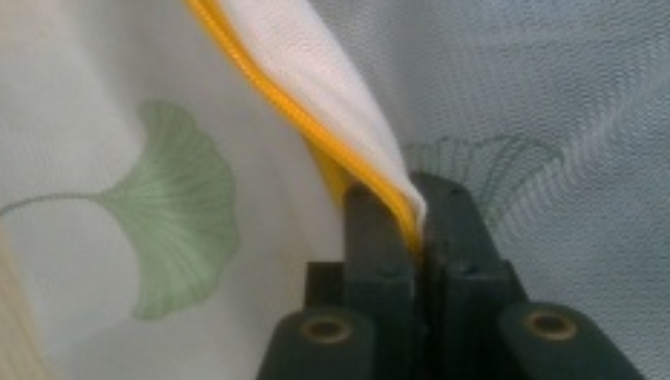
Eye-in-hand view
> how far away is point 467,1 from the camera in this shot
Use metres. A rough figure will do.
about 0.15 m
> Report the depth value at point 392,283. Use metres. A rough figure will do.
about 0.08 m
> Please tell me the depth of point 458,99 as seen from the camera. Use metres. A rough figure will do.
about 0.15 m
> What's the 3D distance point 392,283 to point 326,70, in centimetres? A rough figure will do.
about 4 cm
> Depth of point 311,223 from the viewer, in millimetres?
about 165 mm
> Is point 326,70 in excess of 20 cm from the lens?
no
